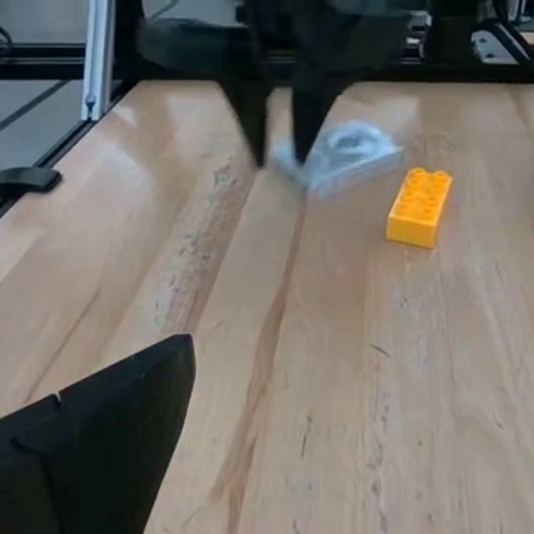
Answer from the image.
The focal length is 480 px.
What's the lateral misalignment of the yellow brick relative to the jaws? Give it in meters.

The off-center distance of the yellow brick from the gripper centerline is 0.055 m right.

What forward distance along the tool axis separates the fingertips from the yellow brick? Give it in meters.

Projected onto the approach axis, the distance from the fingertips to the yellow brick comes to 0.224 m.

